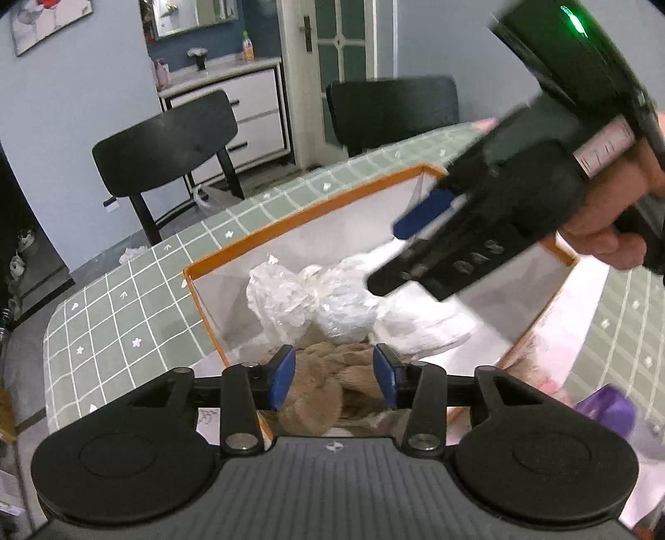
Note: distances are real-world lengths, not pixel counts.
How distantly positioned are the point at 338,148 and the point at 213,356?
175.4cm

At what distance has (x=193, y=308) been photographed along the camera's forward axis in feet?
1.169

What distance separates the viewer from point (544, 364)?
0.276 metres

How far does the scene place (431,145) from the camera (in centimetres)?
63.5

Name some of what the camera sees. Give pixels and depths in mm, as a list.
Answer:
- table (121,316): 348 mm

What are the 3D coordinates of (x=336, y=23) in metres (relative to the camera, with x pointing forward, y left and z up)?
(1.222, -0.013, 1.316)

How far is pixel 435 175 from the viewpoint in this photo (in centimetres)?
34.2

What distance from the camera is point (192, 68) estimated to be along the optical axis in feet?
5.335

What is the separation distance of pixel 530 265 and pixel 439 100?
659mm

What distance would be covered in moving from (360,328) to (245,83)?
185.4cm

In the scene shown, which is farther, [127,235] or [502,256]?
[127,235]

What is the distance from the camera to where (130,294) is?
374 millimetres

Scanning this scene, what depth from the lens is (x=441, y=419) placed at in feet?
0.224

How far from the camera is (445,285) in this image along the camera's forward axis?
130 mm

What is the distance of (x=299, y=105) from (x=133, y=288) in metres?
1.764

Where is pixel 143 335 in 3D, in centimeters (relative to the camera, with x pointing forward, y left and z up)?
(32.8, 23.6, -7.3)

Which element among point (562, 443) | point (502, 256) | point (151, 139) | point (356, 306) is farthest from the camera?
point (151, 139)

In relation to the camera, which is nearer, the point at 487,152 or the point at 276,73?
the point at 487,152
